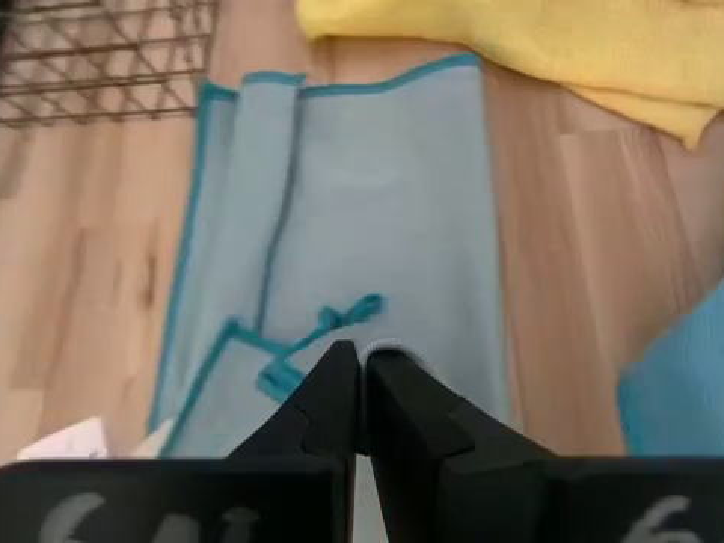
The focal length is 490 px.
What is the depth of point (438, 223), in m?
0.237
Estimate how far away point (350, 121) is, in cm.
26.8
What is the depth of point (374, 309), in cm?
22.8
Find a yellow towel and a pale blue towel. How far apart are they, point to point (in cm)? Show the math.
Yellow towel: pixel (608, 47), depth ≈ 24.2 cm
Pale blue towel: pixel (382, 198), depth ≈ 24.8 cm
Gap across the image ≈ 13.5 cm
Depth gap = 24.8 - 24.2 = 0.6 cm
Straight-line distance = √(gap across the image² + depth gap²) = √(13.5² + 0.6²) = 13.5 cm
